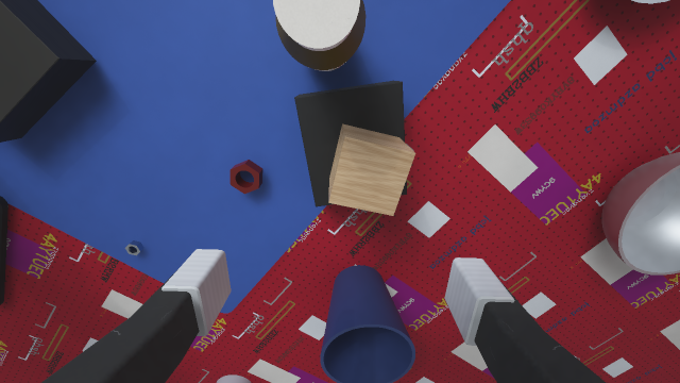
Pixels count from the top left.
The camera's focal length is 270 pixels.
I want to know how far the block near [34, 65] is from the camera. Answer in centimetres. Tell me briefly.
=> 18.7 cm.
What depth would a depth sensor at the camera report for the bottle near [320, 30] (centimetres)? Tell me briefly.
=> Looks like 9.6 cm.
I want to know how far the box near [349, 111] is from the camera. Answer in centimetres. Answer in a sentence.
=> The depth is 20.4 cm.
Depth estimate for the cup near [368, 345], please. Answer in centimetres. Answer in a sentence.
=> The cup near [368, 345] sits about 28.2 cm away.
